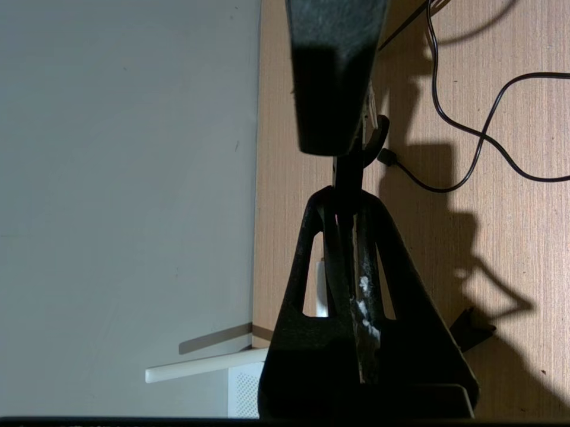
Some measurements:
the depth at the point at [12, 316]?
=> 350 mm.
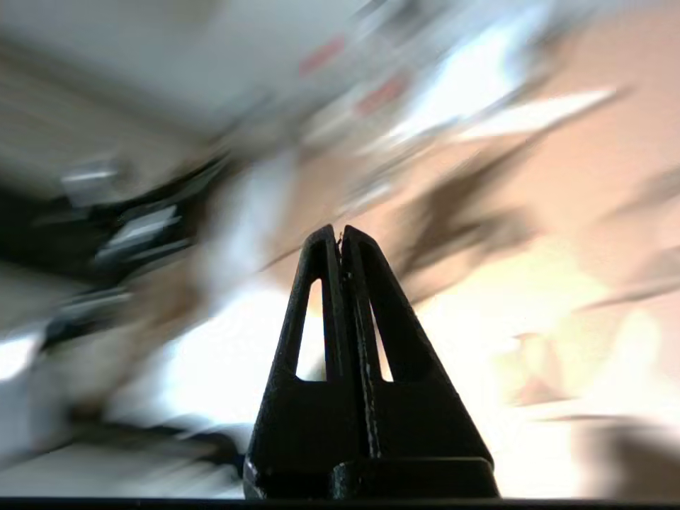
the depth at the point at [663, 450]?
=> 364 mm.
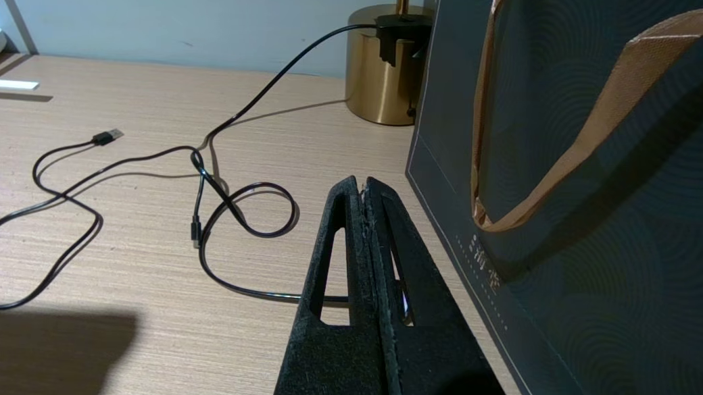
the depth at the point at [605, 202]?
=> 213 mm.
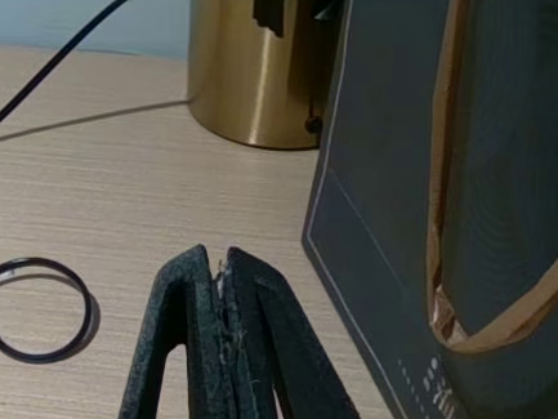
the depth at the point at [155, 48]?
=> 657 mm.
